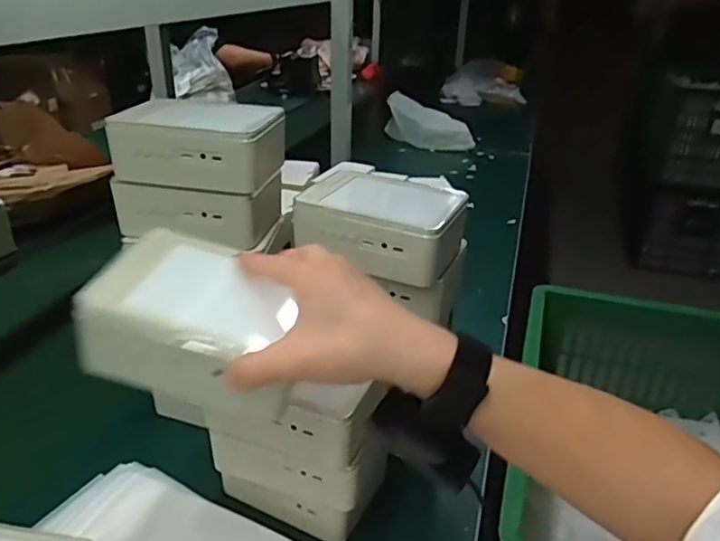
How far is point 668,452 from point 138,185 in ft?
1.53

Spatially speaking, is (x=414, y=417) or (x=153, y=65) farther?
(x=153, y=65)

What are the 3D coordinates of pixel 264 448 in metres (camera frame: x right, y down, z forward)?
(-0.081, 0.151, 0.499)

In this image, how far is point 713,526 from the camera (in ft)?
0.93

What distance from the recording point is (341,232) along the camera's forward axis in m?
0.52

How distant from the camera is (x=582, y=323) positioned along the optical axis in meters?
0.85

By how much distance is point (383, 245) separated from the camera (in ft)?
1.66

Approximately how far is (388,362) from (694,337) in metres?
0.62

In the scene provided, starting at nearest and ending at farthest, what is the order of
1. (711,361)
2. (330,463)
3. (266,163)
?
(330,463) → (266,163) → (711,361)

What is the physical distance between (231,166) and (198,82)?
52.67 inches

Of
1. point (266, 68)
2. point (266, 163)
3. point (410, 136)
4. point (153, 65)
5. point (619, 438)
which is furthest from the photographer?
point (266, 68)

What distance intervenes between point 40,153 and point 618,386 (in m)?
1.24

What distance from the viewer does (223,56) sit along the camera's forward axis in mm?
2160

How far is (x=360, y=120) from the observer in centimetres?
265.4

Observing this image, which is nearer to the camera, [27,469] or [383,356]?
[383,356]

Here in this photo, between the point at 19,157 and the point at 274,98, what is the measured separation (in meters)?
1.17

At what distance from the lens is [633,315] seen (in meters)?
0.80

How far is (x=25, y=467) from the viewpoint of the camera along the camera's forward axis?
22.47 inches

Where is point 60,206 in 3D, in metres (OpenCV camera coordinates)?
(-0.564, -0.120, 1.110)

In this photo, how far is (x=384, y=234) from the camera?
0.50 metres

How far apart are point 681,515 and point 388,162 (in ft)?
4.56

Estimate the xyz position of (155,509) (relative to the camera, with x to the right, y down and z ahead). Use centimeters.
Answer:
(-18.6, 21.8, 53.8)

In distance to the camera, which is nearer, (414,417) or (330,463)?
(414,417)
